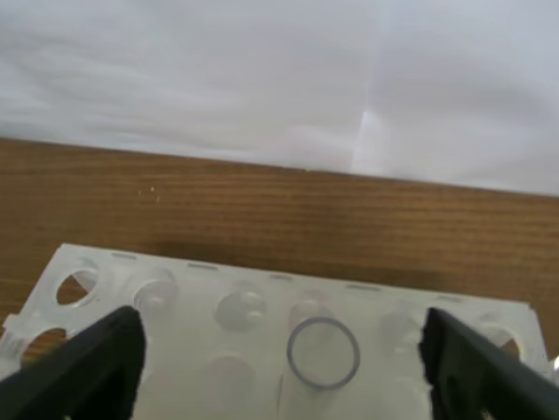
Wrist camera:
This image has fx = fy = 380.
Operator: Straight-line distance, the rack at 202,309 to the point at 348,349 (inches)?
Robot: 2.1 inches
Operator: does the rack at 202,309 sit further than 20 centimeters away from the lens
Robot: no
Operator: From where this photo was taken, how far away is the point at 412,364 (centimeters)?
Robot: 12.3 centimeters
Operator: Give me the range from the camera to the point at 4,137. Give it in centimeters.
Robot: 33.1 centimeters
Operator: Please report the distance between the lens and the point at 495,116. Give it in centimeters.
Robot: 23.9 centimeters
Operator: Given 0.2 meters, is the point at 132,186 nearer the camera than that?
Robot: no
